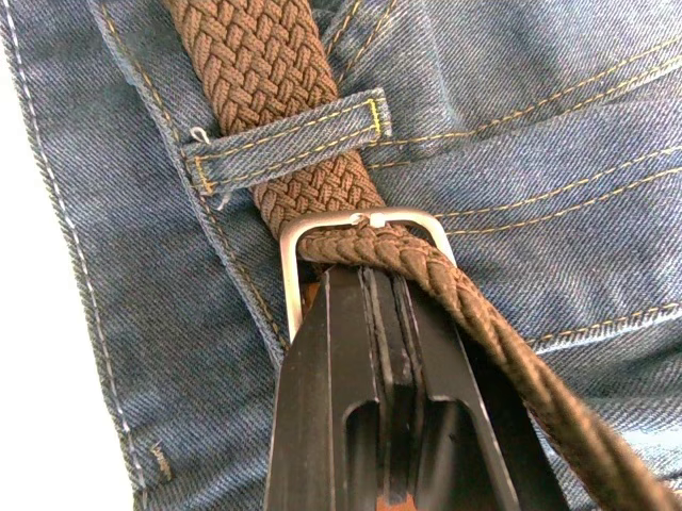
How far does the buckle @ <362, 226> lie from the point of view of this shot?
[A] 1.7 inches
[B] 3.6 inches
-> B
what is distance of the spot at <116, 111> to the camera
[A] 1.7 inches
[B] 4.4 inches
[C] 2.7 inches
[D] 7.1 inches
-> B
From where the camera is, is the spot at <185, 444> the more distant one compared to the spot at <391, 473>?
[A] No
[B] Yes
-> B
